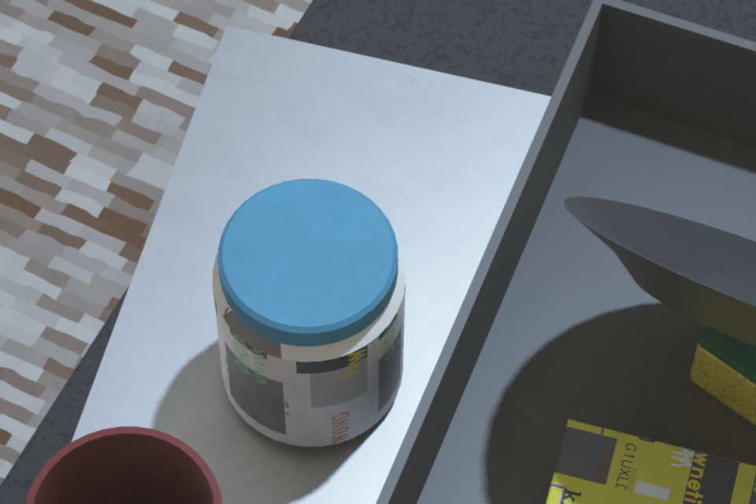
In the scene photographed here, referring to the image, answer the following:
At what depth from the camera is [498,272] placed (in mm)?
1022

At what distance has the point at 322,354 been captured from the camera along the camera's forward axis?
957 millimetres

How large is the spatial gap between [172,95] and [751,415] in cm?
130.1

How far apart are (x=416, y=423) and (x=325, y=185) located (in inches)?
4.22

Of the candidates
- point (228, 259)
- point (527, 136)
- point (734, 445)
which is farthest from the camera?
point (527, 136)

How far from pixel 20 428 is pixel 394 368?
3.659ft

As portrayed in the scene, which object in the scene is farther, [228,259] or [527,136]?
[527,136]

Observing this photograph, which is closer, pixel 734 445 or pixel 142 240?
pixel 734 445

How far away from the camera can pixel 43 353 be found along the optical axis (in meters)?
2.112

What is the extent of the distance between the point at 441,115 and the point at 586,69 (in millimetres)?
79

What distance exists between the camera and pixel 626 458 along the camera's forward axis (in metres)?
0.961

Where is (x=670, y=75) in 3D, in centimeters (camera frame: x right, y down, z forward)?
(13.6, -8.2, 108.8)

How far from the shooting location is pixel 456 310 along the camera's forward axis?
3.500ft

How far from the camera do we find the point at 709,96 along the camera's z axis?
42.93 inches

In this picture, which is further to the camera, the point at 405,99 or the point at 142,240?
the point at 142,240

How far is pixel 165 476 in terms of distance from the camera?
936 millimetres

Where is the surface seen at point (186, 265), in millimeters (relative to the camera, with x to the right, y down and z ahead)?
(-88, 6, 1078)

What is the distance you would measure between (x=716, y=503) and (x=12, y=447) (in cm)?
120.6

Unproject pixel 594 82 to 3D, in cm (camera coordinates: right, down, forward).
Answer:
(10.3, -8.1, 111.5)

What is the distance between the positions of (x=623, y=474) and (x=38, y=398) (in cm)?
120.1

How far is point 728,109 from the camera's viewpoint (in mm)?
1093

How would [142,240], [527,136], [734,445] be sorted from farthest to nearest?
[142,240] → [527,136] → [734,445]

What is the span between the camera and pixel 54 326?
2126mm
